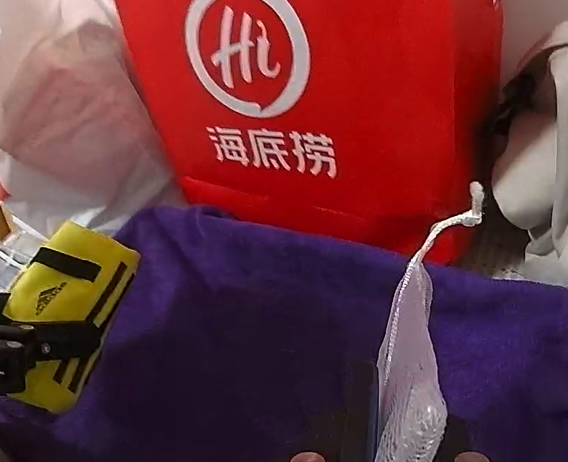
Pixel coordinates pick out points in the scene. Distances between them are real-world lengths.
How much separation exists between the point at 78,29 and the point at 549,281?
40.1cm

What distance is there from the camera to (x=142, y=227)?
336 mm

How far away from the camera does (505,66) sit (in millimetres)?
247

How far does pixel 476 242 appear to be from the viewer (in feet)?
0.933

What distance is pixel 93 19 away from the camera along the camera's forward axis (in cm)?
35.0

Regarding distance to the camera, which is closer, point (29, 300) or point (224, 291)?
point (29, 300)

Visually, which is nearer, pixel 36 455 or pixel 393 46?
pixel 393 46

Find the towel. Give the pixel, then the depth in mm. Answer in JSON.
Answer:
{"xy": [273, 350], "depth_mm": 253}

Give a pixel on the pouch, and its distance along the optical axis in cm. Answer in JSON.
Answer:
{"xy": [65, 293], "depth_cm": 22.5}

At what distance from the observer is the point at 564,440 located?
0.491 feet

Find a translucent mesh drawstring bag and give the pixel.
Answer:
[409, 407]

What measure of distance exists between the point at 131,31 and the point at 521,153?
26.0 cm

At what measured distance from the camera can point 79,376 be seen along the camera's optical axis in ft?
0.692

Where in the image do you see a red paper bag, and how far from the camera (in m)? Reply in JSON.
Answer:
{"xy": [323, 27], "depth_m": 0.195}

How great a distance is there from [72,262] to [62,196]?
0.129 m

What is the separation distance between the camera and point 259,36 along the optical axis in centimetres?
21.7

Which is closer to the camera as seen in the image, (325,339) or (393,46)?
(393,46)

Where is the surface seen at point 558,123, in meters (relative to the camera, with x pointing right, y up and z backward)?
(0.129, 0.055, -0.179)

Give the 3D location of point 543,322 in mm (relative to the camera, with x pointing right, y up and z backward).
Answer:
(132, -47, -195)

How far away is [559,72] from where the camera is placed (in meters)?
0.170

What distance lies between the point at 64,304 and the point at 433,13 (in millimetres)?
231
